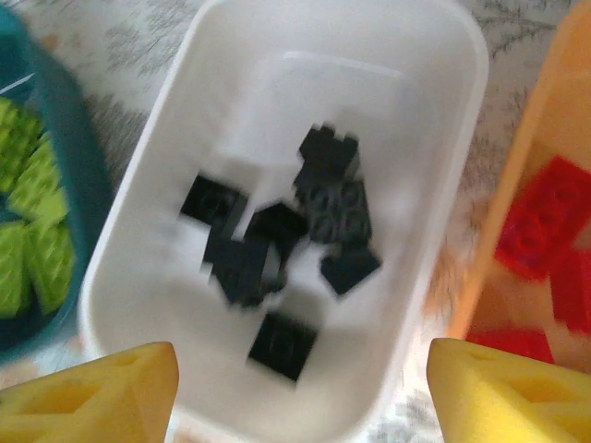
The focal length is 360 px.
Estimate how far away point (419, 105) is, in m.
0.233
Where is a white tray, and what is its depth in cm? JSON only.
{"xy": [240, 101], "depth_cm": 25.4}
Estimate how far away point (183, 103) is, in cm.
21.1
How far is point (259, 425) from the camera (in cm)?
16.6
